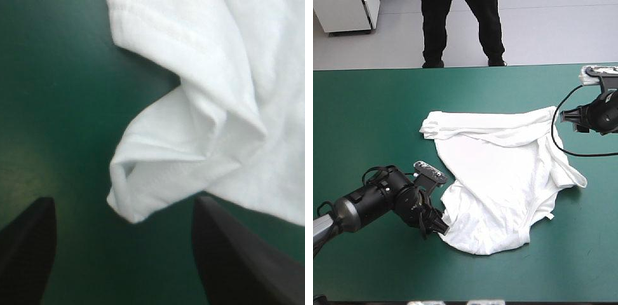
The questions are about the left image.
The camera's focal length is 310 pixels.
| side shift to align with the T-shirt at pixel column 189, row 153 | right: 3.1 centimeters |
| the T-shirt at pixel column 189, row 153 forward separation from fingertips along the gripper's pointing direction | 4.0 centimeters |
